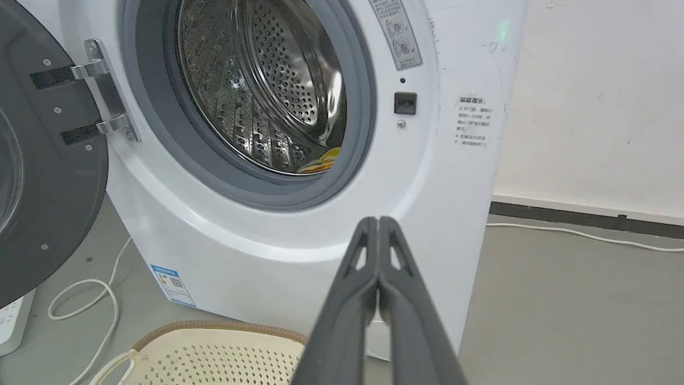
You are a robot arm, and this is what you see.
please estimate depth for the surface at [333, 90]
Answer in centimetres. 74.4 cm
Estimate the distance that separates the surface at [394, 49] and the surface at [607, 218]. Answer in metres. 0.822 m
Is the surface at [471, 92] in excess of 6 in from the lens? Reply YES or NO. YES
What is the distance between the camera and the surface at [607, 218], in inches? 30.8 in
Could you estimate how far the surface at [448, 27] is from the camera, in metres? 0.266 m
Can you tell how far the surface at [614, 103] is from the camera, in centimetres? 66.6 cm
